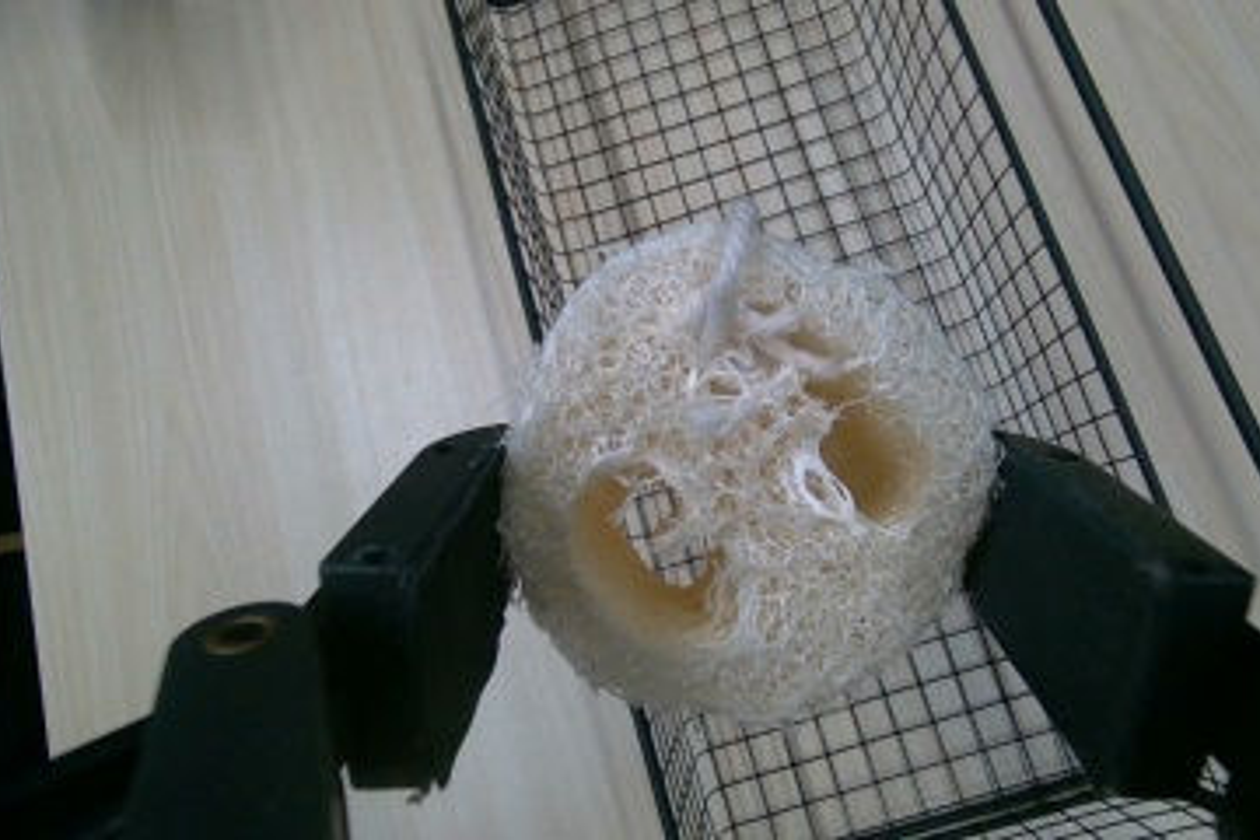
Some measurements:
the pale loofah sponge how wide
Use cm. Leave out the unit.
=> 4.9
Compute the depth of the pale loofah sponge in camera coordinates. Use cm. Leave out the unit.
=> 7.6
